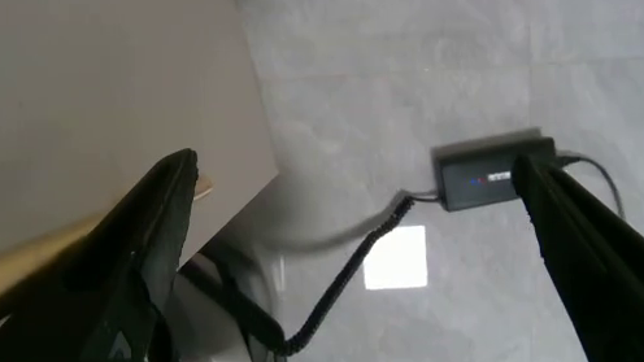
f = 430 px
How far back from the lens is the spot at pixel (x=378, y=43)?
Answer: About 70.0 centimetres
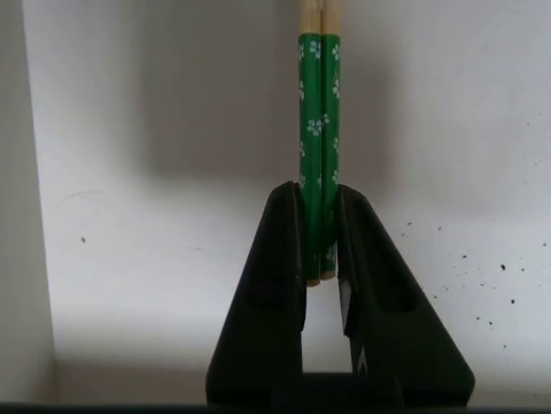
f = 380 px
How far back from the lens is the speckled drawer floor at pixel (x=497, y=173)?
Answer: About 15.3 centimetres
